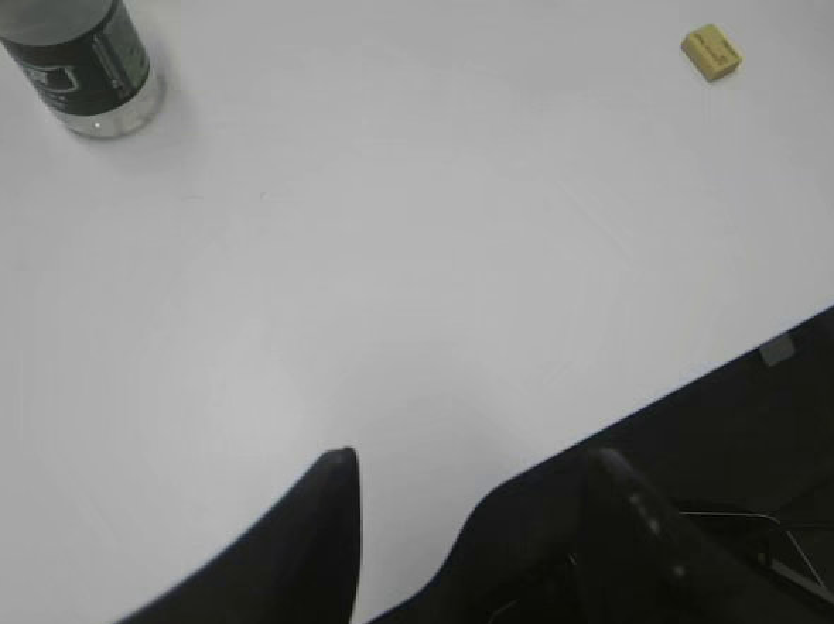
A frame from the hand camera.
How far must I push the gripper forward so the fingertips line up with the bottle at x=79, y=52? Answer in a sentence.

The along-axis distance from the fingertips to the bottle at x=79, y=52 works out to 24.0 centimeters.

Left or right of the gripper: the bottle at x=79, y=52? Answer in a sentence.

Relative to the end effector, the bottle at x=79, y=52 falls on the left.

